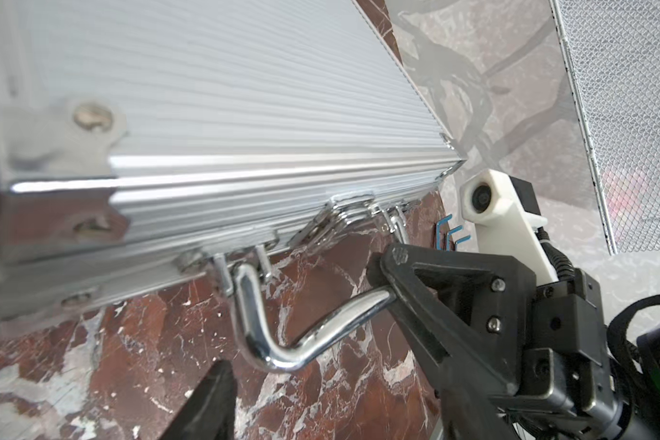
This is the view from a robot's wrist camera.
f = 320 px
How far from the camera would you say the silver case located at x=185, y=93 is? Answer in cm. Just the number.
8.0
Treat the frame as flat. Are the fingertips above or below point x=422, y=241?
below
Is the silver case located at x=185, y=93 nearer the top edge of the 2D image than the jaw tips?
yes
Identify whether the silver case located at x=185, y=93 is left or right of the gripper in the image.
left
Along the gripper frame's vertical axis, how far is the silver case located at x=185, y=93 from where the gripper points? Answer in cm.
up by 7.3
